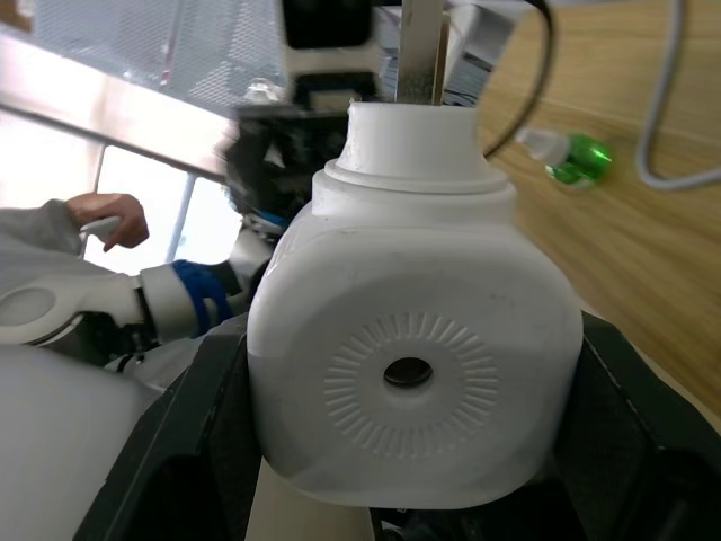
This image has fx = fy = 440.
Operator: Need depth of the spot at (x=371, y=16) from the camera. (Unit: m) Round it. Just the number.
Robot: 0.20
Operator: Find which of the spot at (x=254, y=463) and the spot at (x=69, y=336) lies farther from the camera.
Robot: spot at (x=69, y=336)
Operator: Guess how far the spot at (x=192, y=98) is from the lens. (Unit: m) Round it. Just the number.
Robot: 1.26
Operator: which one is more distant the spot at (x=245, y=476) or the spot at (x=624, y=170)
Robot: spot at (x=624, y=170)
